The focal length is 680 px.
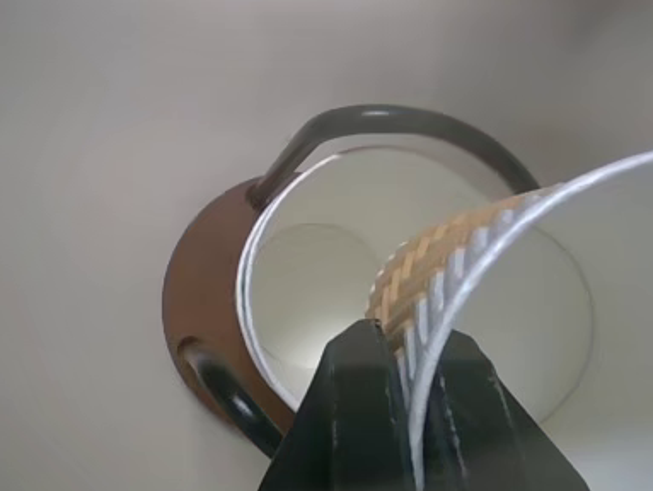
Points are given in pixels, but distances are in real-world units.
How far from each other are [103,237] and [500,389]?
209 millimetres

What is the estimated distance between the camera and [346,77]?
0.912 ft

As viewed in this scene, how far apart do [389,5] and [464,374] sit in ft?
0.806

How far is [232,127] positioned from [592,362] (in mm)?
170

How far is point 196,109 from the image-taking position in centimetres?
26.4

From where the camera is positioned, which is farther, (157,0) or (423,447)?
(157,0)

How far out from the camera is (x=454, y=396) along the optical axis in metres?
0.069

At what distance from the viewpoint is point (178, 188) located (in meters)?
0.258

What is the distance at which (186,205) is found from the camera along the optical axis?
0.258 metres

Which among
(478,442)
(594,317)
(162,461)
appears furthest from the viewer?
(162,461)

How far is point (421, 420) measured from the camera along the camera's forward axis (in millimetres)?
70

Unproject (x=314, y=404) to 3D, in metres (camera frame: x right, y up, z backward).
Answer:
(-0.001, -0.017, -0.069)

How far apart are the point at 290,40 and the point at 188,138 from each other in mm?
59

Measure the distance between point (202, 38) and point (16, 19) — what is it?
6.9 centimetres

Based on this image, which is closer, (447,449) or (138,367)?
(447,449)

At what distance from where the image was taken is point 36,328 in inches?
9.62

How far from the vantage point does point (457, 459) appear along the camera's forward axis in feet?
0.209

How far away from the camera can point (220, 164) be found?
262 mm

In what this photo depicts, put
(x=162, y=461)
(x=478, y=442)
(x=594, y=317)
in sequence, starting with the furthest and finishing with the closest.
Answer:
1. (x=162, y=461)
2. (x=594, y=317)
3. (x=478, y=442)

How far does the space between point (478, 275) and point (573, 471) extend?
0.91 inches

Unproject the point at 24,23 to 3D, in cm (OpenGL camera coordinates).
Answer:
(-11.3, 8.3, -25.5)

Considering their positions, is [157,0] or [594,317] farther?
[157,0]

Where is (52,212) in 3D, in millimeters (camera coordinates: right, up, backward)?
(-102, 12, -250)
